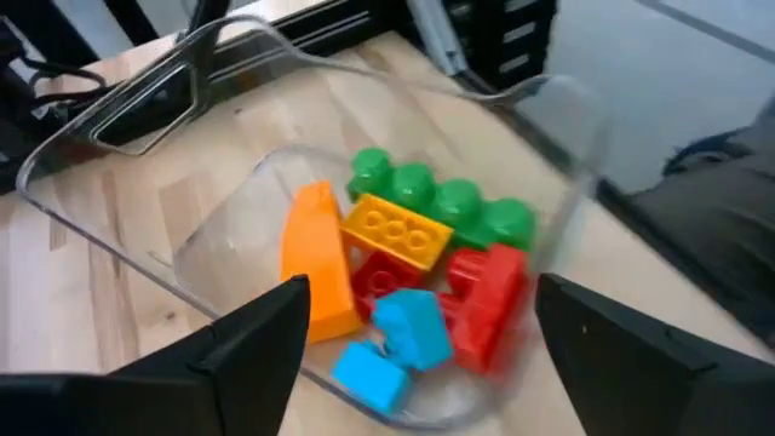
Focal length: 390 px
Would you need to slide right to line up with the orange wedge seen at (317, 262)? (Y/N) N.
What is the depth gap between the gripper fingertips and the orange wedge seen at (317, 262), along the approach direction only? Roughly 105 mm.
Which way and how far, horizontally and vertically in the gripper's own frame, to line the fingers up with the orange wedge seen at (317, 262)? 52 mm to the left, then 42 mm down.
